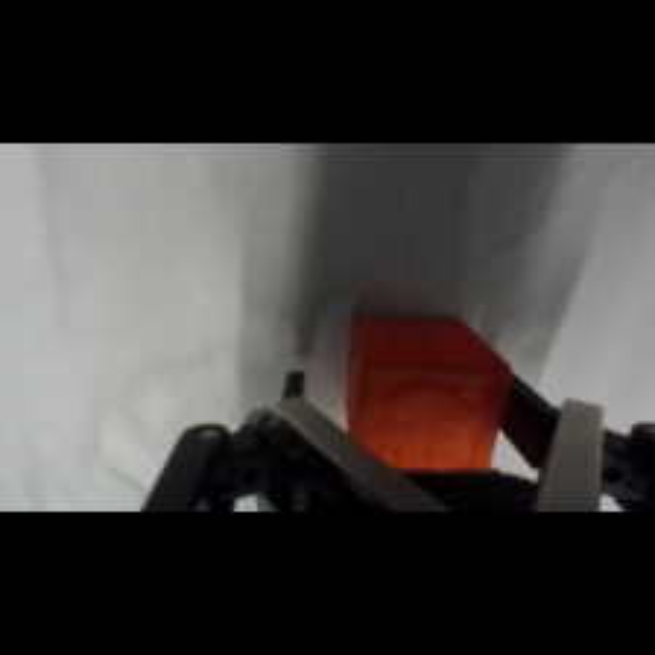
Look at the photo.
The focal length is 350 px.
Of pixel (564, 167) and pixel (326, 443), pixel (326, 443) is higher.
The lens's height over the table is 6.4 inches.
